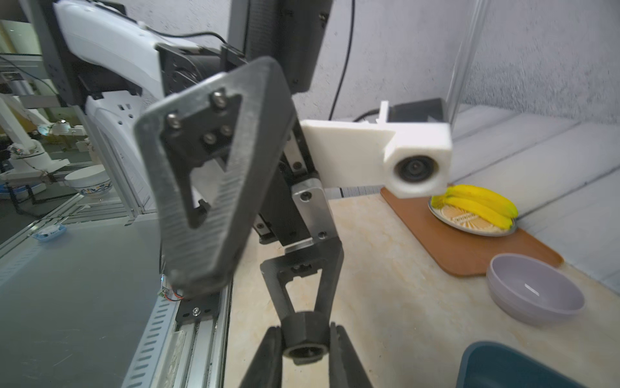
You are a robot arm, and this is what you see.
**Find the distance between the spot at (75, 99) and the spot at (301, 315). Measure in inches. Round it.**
roughly 16 in

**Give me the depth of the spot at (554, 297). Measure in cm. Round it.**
35 cm from the camera.

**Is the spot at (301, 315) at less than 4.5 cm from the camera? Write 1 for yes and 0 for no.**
0

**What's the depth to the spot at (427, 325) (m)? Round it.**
0.35 m, roughly.

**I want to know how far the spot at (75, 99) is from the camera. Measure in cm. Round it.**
Maybe 29 cm.

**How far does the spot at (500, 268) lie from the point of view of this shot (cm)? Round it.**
Looks like 40 cm.

